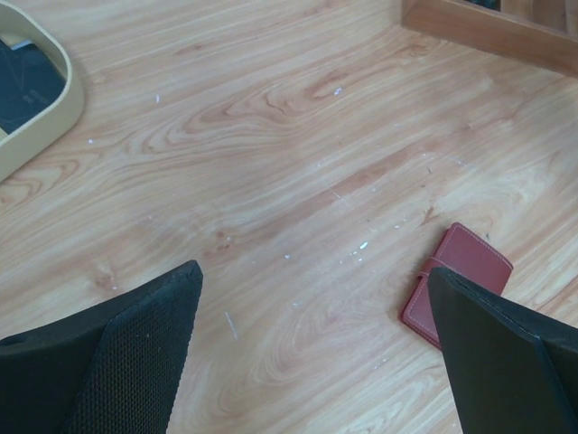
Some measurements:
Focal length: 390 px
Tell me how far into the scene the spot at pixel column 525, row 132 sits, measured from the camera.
Looks like 16.2 in.
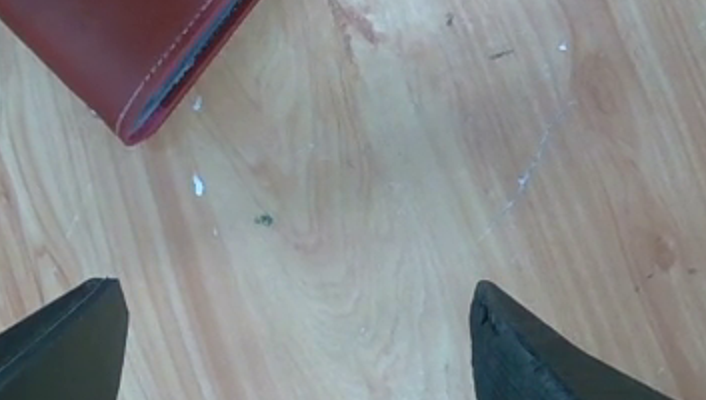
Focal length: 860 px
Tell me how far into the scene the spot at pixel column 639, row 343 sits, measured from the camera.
Looks like 9.4 in.
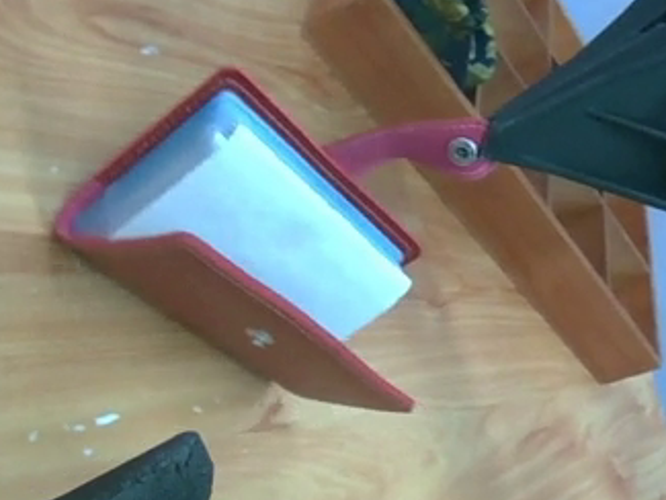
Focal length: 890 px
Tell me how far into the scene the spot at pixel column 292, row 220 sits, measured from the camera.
Looks like 11.2 in.
